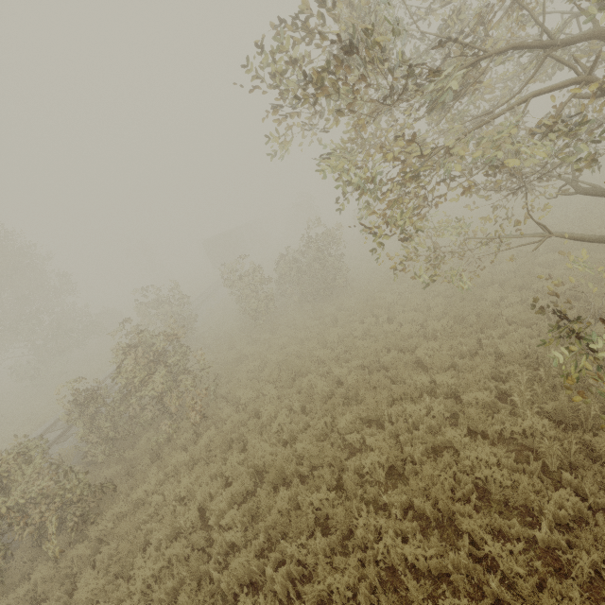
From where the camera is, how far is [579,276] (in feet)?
34.8

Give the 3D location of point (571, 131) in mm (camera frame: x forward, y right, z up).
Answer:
(4562, 4056, 2574)

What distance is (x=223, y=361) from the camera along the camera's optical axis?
14922mm

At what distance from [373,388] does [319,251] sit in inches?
377

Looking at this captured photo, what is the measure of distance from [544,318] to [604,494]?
560 centimetres

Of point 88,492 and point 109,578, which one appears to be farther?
point 88,492

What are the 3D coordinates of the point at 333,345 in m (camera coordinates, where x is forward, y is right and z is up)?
(12.54, 1.27, -1.78)

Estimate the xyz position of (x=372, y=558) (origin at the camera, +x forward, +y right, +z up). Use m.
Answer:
(5.23, 1.22, -4.42)

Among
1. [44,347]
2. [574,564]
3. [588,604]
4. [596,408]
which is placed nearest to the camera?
[588,604]

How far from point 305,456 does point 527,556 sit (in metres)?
4.69

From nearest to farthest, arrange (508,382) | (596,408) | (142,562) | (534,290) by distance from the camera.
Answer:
(596,408) < (142,562) < (508,382) < (534,290)

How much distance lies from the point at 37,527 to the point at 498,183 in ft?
41.4

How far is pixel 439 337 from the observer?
35.2 feet

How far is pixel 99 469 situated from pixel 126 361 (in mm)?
3798

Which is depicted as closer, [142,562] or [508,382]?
[142,562]

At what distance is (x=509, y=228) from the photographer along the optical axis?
18172mm

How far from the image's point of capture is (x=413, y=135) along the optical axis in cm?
469

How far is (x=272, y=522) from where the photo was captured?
6387 mm

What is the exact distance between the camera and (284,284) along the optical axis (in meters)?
18.8

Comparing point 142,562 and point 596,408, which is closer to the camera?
point 596,408
